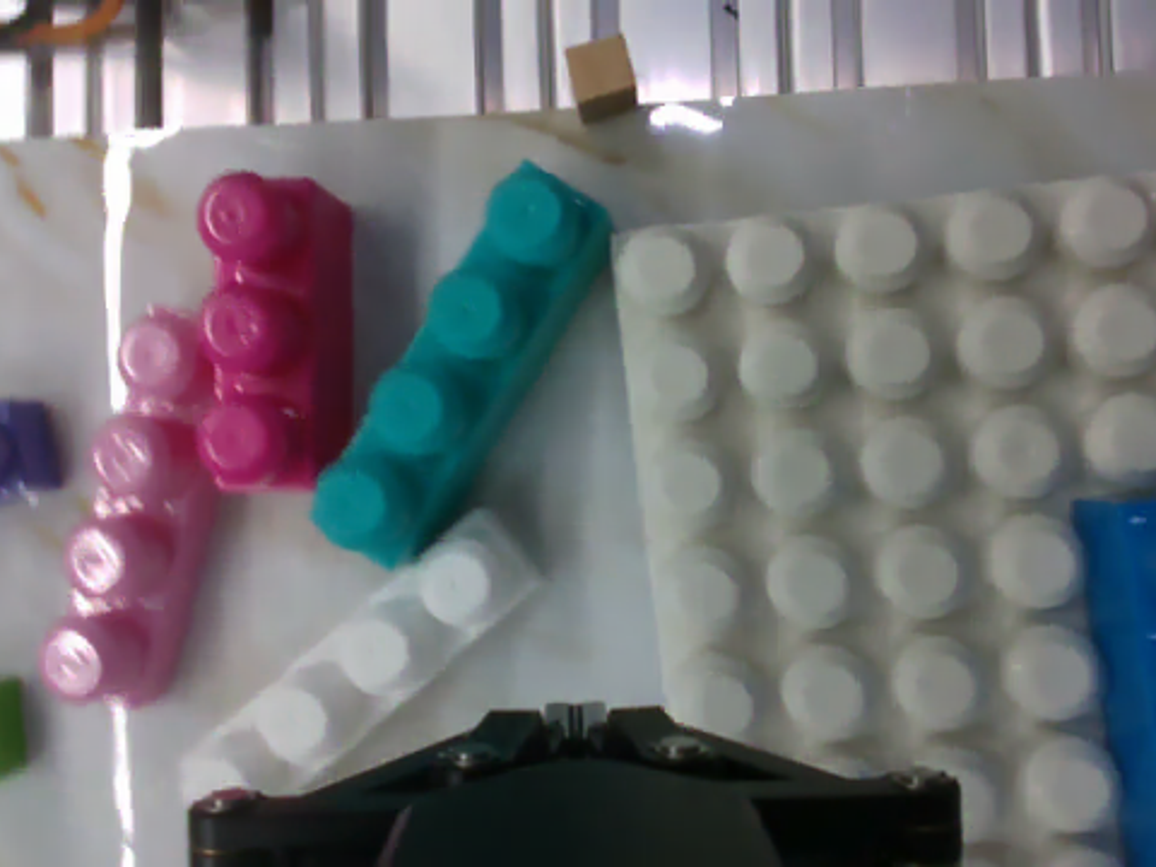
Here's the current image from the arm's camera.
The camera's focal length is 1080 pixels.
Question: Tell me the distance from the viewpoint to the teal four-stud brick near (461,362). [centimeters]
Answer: It's roughly 31.9 centimeters from the lens.

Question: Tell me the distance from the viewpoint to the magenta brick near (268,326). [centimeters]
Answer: It's roughly 31.5 centimeters from the lens.

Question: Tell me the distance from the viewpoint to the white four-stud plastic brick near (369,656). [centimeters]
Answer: It's roughly 32.9 centimeters from the lens.

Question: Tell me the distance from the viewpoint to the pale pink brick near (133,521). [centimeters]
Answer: It's roughly 34.1 centimeters from the lens.

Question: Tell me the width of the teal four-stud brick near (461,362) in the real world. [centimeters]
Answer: About 4.0 centimeters.

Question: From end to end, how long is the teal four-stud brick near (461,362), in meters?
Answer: It's about 0.120 meters long.

